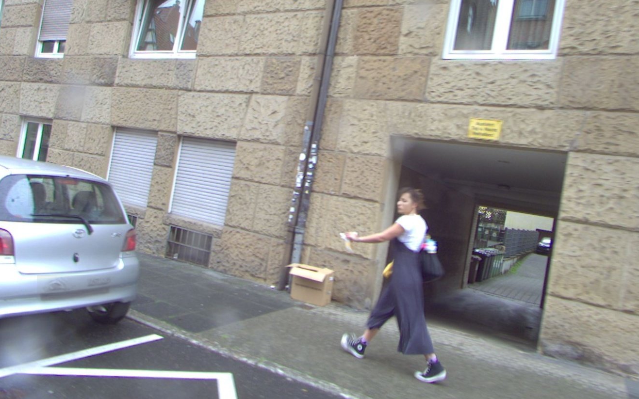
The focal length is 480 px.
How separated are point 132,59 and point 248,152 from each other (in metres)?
3.57

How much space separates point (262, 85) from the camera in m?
7.79

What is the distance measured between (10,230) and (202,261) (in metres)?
4.82

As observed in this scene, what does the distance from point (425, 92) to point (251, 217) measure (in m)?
3.25

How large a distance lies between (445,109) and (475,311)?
596 cm

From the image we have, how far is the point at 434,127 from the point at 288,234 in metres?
2.54

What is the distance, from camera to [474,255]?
17.2m

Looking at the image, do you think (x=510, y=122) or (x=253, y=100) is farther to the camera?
(x=253, y=100)

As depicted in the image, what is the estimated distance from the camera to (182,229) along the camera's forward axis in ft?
27.3

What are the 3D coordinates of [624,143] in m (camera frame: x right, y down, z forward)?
(3.33, -0.59, 5.35)

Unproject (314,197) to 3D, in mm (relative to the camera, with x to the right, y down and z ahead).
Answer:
(-80, -34, 7112)

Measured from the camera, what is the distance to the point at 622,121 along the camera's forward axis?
5.38 metres

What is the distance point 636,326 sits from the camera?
17.0ft

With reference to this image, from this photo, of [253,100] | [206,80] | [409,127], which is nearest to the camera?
[409,127]

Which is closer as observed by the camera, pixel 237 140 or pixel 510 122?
pixel 510 122

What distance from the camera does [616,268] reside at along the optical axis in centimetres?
531

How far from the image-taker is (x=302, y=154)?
7.25 meters

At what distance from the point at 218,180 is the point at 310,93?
86.7 inches

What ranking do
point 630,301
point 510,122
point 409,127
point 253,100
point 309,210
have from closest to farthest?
point 630,301, point 510,122, point 409,127, point 309,210, point 253,100

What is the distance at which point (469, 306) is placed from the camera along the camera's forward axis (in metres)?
11.4

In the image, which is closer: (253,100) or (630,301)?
(630,301)

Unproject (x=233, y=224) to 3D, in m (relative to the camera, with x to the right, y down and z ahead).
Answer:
(-1.42, 0.40, 7.83)

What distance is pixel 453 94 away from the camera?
6.31 meters
